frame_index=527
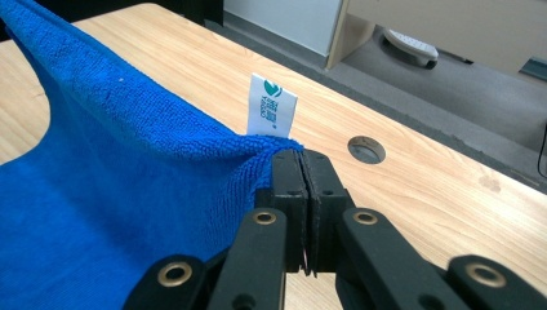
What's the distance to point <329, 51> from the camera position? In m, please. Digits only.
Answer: 1.52
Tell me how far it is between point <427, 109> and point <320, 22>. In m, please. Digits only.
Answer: 0.71
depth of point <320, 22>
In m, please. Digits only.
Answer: 1.45
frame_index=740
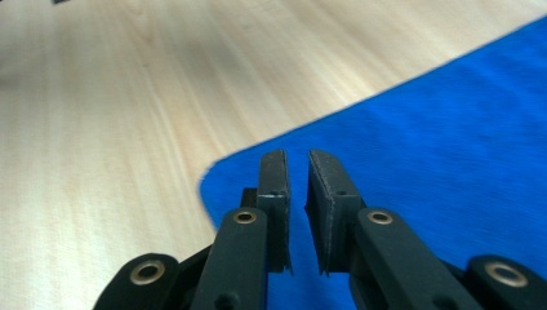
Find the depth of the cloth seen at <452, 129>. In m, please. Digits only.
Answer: 0.15
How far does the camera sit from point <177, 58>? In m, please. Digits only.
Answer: 0.20
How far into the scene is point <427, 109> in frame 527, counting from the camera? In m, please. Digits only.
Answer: 1.43
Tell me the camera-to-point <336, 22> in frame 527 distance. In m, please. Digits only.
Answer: 1.40
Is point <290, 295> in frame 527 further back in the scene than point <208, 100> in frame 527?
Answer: no
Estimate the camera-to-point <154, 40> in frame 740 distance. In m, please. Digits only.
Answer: 0.22
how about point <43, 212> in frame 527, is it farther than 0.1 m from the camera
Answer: yes
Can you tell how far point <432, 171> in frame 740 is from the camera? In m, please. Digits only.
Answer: 0.14
